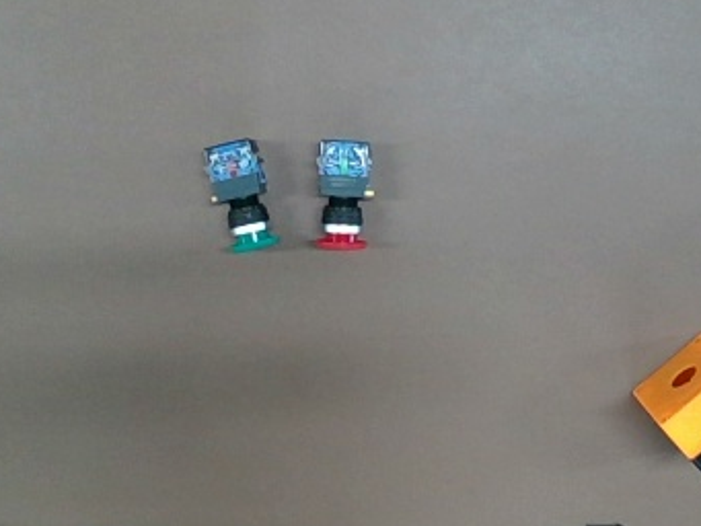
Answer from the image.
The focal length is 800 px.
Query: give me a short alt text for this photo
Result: two push-button switches lying side by side on a plain grey surface, with an orange block partly in view at the right edge.
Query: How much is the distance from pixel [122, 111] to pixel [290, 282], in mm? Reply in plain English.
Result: The straight-line distance between pixel [122, 111] and pixel [290, 282] is 176 mm.
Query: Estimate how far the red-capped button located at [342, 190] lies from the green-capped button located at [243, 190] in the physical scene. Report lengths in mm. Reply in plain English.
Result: Measured point to point, the green-capped button located at [243, 190] and the red-capped button located at [342, 190] are 70 mm apart.
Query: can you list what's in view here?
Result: two push buttons, one green-capped and one red-capped, and part of an orange block with a hole in it, on a grey surface.
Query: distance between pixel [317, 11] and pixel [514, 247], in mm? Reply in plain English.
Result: The segment joining pixel [317, 11] and pixel [514, 247] has a length of 224 mm.
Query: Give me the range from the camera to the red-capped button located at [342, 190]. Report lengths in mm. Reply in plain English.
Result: The scene depth at the red-capped button located at [342, 190] is 563 mm.
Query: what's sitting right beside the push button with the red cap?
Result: a green-capped push button
